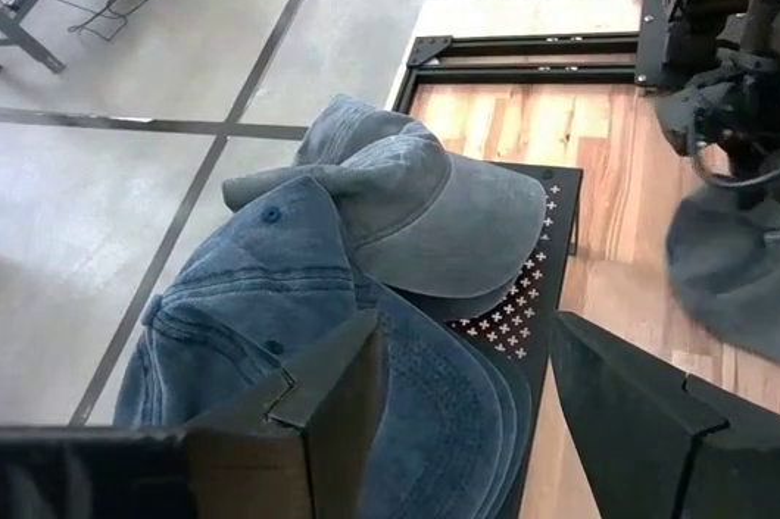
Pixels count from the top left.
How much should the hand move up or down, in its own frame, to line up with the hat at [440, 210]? Down: 24 mm
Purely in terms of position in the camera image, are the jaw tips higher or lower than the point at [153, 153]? Lower
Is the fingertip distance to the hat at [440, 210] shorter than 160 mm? No
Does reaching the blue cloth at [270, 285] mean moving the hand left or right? Left
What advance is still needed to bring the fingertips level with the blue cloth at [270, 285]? 111 mm
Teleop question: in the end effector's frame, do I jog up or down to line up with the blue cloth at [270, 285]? Down
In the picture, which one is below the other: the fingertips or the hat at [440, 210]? The fingertips
